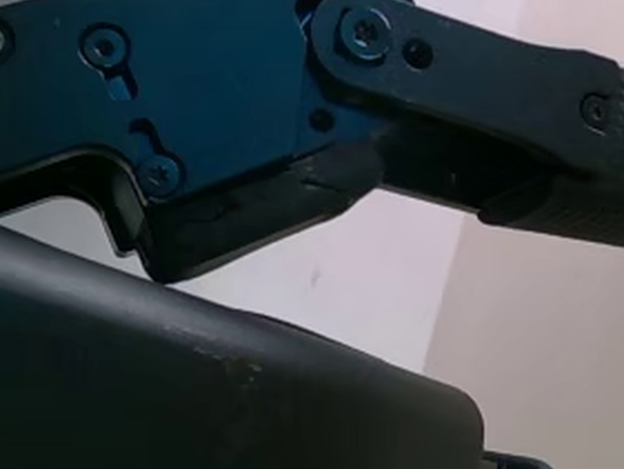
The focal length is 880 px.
How far does the spot at pixel x=600, y=318 lie from the point of view of this shot, in cm? Digits only.
Answer:
66.5
How much distance lies between the spot at pixel x=600, y=318 and the spot at pixel x=496, y=327, point to point, in cm? Digits only.
Answer:
8.3
Does the spot at pixel x=405, y=305 or the spot at pixel x=485, y=285 sit farther from the camera?
Answer:
spot at pixel x=485, y=285
Let me know the depth of the spot at pixel x=500, y=318. (in cm) Digits only.
Answer:
69.8
I want the one farther from the camera, the spot at pixel x=589, y=378 or the spot at pixel x=296, y=61.
Answer:
spot at pixel x=589, y=378
Is the spot at pixel x=496, y=327 less than 160 cm away from where the picture was taken? (yes/no)
Answer:
yes
Estimate the distance that separates the spot at pixel x=500, y=318 and the spot at pixel x=405, y=305. (in cm) Digits only.
Answer:
26.4
